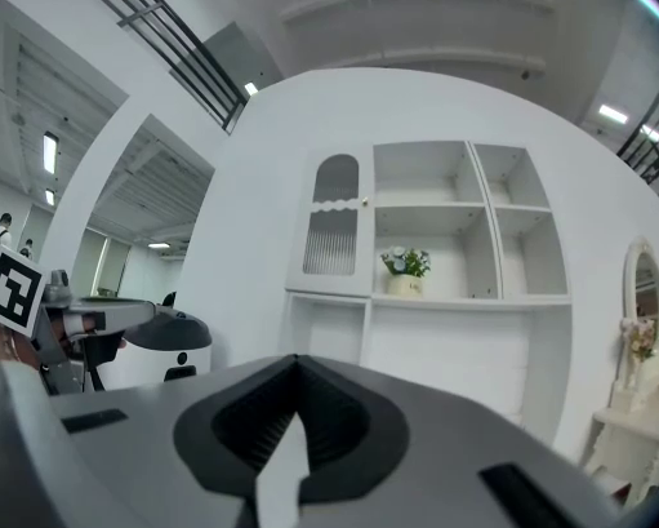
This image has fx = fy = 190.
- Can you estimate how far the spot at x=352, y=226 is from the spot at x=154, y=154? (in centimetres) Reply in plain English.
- It comes to 209.5 cm.
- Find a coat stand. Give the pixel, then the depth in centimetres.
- I don't see a coat stand.
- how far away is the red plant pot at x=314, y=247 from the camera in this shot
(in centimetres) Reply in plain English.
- There isn't a red plant pot in this view.
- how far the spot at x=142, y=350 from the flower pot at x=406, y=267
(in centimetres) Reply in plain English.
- It comes to 93.6 cm.
